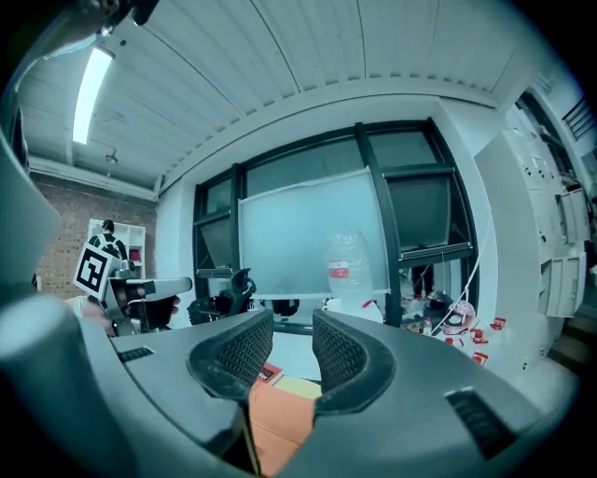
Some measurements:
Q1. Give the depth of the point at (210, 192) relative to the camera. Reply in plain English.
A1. Seen from the camera, the point at (210, 192) lies at a depth of 2161 millimeters.

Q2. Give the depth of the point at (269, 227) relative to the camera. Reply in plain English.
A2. Seen from the camera, the point at (269, 227) lies at a depth of 1616 millimeters.

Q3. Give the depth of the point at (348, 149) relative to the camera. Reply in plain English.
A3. Seen from the camera, the point at (348, 149) lies at a depth of 1459 millimeters.

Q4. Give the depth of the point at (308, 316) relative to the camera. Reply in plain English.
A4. Seen from the camera, the point at (308, 316) lies at a depth of 1511 millimeters.

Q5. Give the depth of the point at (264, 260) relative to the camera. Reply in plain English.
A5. Seen from the camera, the point at (264, 260) lies at a depth of 1605 millimeters.

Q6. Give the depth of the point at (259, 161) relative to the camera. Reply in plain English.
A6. Seen from the camera, the point at (259, 161) lies at a depth of 1762 millimeters.

